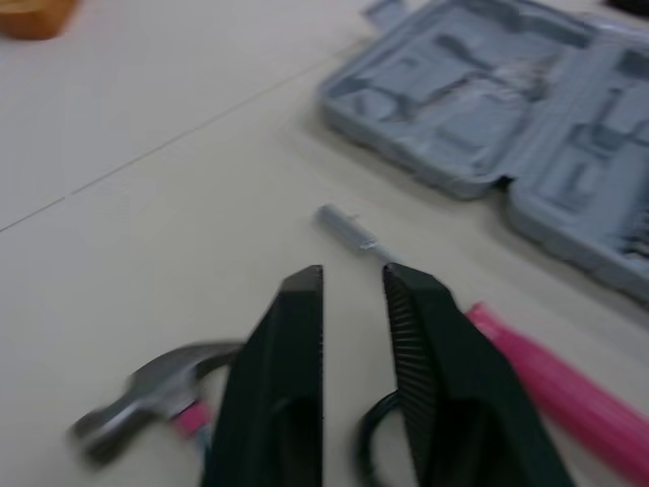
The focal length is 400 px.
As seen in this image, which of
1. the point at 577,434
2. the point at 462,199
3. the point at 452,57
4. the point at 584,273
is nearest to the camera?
the point at 577,434

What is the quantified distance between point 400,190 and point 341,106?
0.212ft

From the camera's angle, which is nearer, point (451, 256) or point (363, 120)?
point (451, 256)

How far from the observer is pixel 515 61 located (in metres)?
0.298

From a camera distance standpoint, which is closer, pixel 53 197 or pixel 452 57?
pixel 53 197

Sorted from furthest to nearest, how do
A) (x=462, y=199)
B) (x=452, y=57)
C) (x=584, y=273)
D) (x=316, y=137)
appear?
(x=452, y=57)
(x=316, y=137)
(x=462, y=199)
(x=584, y=273)

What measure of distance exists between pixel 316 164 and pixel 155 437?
0.166 metres

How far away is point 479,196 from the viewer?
8.70 inches

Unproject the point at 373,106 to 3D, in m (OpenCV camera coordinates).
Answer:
(0.034, -0.092, 0.265)

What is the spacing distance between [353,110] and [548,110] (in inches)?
5.09

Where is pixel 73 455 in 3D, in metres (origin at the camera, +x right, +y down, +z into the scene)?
(-0.097, 0.083, 0.154)

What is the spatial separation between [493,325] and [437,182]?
0.091m

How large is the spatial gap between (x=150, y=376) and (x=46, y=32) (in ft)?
1.089

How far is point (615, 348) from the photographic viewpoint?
0.570 feet

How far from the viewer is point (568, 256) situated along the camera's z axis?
192mm

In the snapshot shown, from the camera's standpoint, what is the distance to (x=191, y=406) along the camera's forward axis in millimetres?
152

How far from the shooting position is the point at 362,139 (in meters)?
0.245

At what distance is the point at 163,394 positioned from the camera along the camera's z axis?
6.09 inches

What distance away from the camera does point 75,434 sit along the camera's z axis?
145mm

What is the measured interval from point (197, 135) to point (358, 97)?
4.34 inches

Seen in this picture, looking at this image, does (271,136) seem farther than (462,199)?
Yes

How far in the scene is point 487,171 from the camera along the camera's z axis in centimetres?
23.0

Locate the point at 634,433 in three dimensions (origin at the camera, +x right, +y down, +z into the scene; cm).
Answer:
(10.8, 6.6, 13.6)
